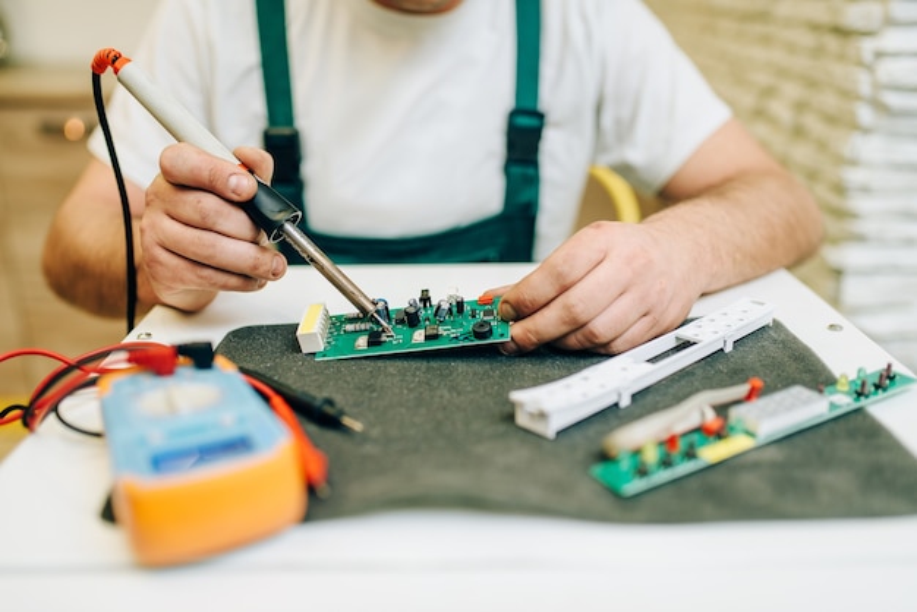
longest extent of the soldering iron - 227 mm.
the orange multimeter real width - 81 mm.
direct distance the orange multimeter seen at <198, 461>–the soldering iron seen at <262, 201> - 218 mm.
